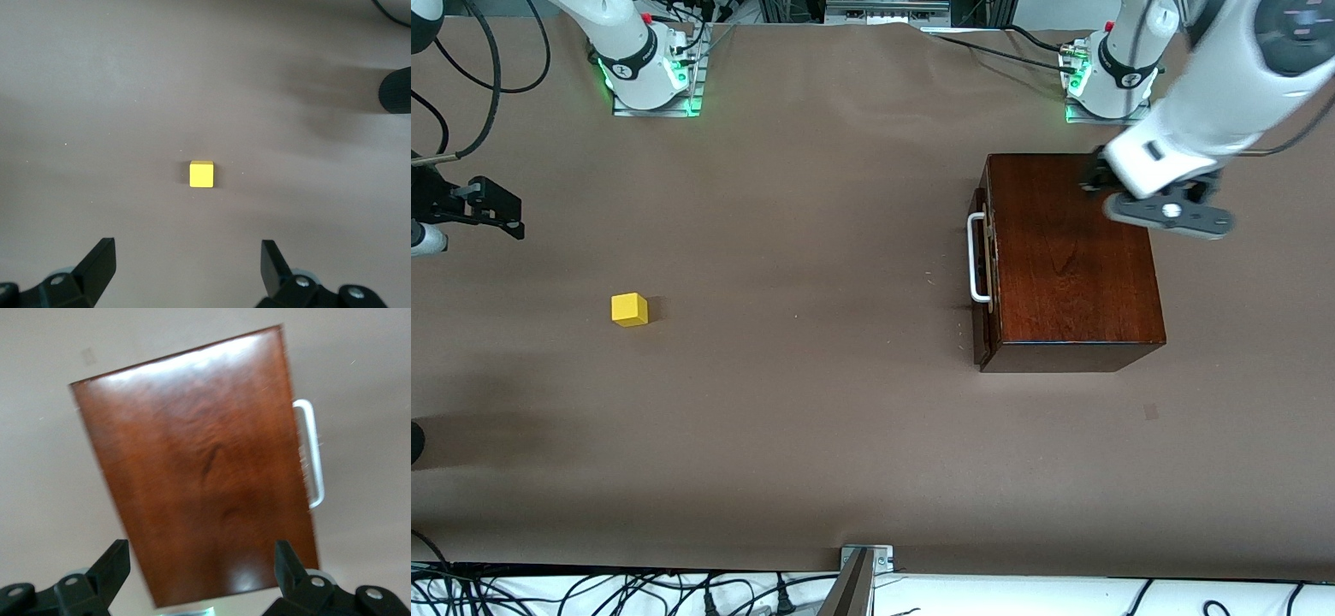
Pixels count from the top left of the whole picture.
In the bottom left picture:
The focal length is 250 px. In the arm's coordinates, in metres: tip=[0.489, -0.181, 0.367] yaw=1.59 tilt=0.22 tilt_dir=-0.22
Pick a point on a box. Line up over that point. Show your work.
Box: pixel (199, 468)
Going straight down, the gripper lands at: (205, 474)
Error right in the picture ≈ -0.009 m
Error up in the picture ≈ 0.008 m
Picture right, in the arm's axes = (cos(yaw), sin(yaw)) = (cos(1.59), sin(1.59)) = (-0.019, 1.000)
Picture up, in the arm's axes = (-sin(yaw), cos(yaw)) = (-1.000, -0.019)
Move = error right × picture right + error up × picture up = -0.009 × (-0.019, 1.000) + 0.008 × (-1.000, -0.019) = (-0.008, -0.009) m
Goal = tip + move = (0.489, -0.181) + (-0.008, -0.009) = (0.481, -0.190) m
Length of the move = √((-0.008)² + (-0.009)²) = 0.012 m
Lined up already (within 0.02 m)? 0.012 < 0.02, so yes
